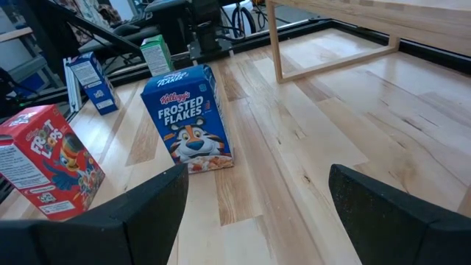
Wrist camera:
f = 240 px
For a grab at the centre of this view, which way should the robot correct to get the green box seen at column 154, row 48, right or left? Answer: left
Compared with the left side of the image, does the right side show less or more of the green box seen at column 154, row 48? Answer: less
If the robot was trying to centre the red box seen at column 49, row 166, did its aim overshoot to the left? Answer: no
